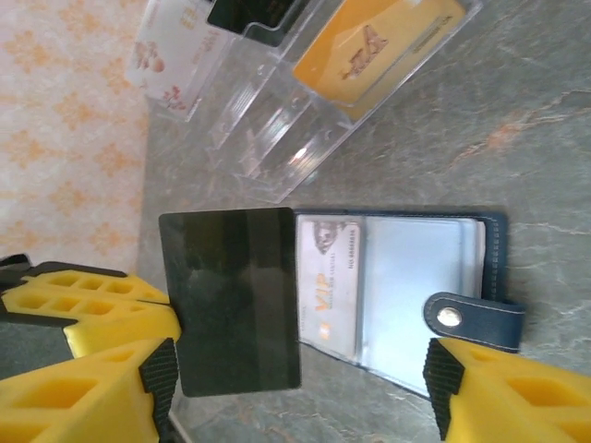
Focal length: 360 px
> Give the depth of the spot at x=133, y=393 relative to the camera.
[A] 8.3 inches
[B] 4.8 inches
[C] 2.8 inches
C
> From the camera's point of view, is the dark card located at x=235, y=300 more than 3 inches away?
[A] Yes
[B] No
A
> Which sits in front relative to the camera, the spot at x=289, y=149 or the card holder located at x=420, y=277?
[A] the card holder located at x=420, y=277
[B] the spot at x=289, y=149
A
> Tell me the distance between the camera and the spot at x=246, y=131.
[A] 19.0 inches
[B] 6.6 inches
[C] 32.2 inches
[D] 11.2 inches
D
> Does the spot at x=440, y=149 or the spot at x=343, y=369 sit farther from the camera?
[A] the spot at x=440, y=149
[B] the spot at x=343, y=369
B
